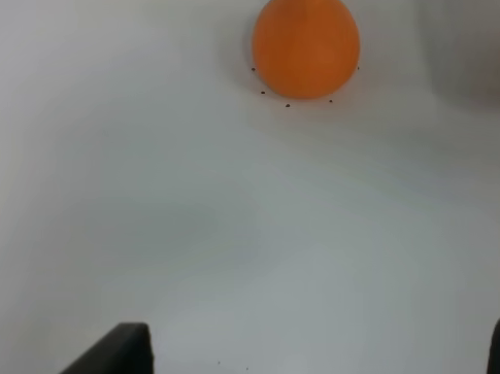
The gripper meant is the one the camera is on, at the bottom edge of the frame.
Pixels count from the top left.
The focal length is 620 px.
(1) remaining TCP advance to the orange? Tell me briefly.
Solution: Roughly 35.2 cm.
